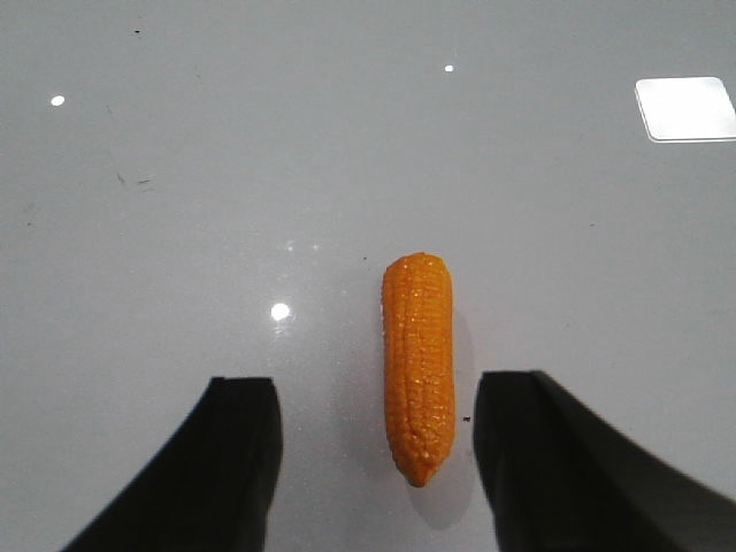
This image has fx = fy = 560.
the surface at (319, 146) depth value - 18.6 in.
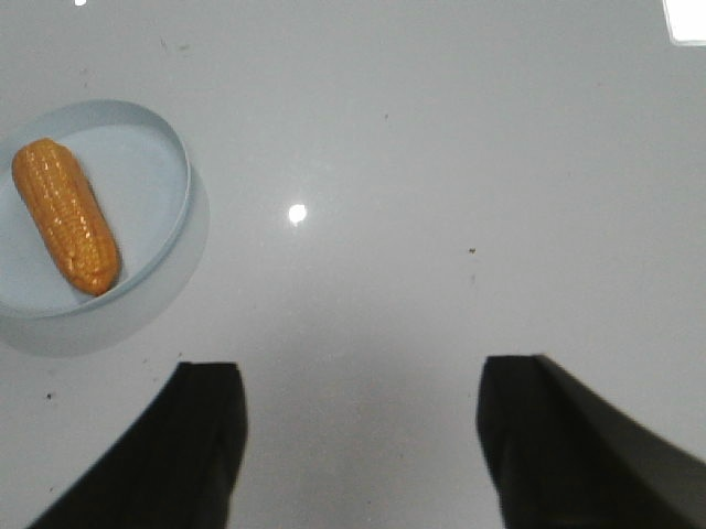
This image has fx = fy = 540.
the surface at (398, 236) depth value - 14.9 in.
